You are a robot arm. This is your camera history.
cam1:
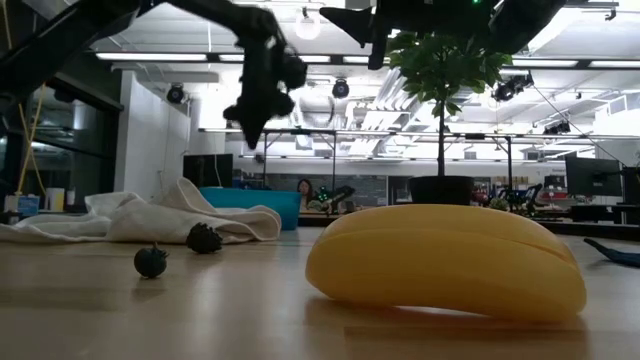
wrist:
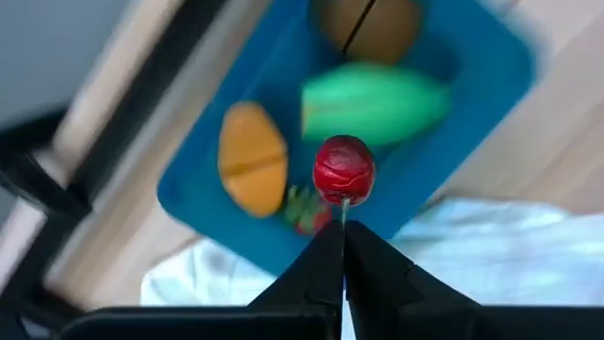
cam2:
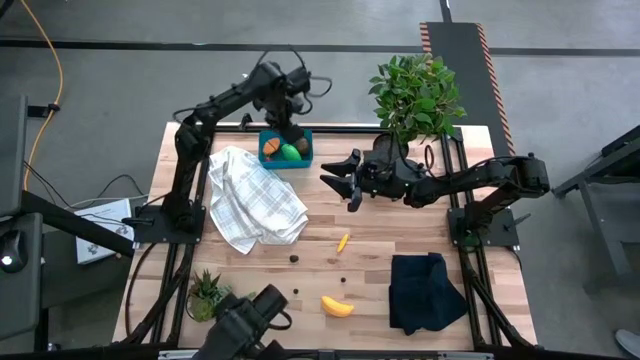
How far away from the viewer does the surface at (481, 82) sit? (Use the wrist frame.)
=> Around 20.4 centimeters.
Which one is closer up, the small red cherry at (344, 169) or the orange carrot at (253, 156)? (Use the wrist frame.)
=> The small red cherry.
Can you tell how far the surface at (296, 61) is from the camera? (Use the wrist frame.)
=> Around 23.0 centimeters.
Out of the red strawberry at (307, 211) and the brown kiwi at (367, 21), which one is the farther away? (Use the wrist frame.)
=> The red strawberry.
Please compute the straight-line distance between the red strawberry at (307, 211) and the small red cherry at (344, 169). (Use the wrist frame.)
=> Around 13.5 centimeters.
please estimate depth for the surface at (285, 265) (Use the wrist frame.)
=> Around 21.6 centimeters.
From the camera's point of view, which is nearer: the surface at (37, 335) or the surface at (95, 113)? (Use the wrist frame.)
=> The surface at (95, 113).
